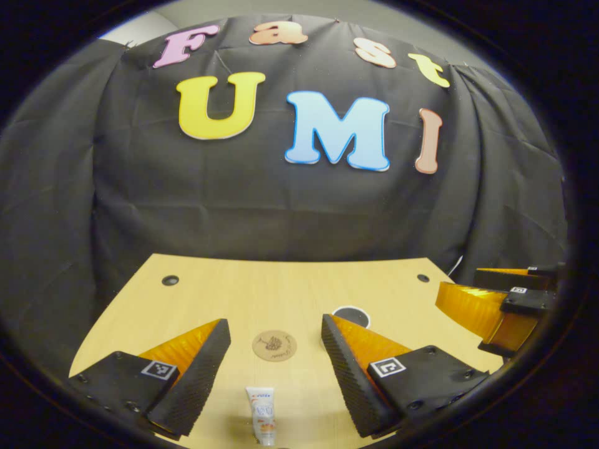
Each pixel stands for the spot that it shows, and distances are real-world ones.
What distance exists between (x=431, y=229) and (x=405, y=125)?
0.504 meters

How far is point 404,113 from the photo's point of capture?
0.573m

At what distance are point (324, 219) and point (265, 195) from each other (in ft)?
0.748

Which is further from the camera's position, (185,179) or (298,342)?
(185,179)

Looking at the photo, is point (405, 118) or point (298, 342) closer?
point (298, 342)

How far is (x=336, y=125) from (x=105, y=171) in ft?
2.994

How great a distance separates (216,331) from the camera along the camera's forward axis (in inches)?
4.32

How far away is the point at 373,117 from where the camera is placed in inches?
22.70

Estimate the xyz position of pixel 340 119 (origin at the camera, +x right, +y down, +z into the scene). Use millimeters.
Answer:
(148, -392, 569)

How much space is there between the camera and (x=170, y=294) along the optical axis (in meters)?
0.414

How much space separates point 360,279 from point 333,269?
10.3 centimetres

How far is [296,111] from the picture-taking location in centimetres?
53.9

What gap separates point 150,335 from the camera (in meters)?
0.271

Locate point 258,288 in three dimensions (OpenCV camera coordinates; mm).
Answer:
(-108, 200, 514)

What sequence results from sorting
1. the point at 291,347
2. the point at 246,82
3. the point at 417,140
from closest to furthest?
1. the point at 291,347
2. the point at 246,82
3. the point at 417,140

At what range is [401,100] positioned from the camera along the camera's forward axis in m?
0.547

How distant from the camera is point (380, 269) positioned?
624 millimetres

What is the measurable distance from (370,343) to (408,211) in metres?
0.766

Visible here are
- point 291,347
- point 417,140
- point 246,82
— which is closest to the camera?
point 291,347

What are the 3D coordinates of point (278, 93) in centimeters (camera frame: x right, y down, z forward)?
(-4.7, -48.2, 51.3)

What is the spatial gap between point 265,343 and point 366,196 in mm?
615

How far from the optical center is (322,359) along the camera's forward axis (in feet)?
1.049
